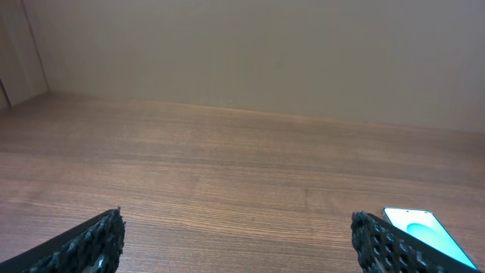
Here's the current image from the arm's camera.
From the end effector fingertips to the phone @ (x=414, y=221) it is 0.339 m.
